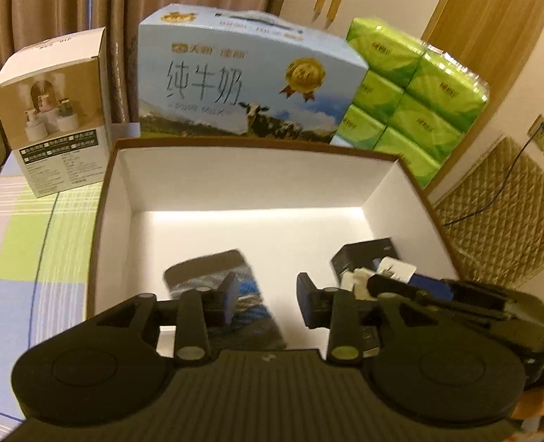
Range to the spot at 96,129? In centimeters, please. 24.4 cm
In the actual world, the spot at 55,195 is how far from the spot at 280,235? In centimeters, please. 32.5 cm
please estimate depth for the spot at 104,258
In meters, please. 0.172 m
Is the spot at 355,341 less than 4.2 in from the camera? Yes
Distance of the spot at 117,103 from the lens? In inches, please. 40.8 in
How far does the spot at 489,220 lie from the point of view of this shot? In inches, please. 24.8 in
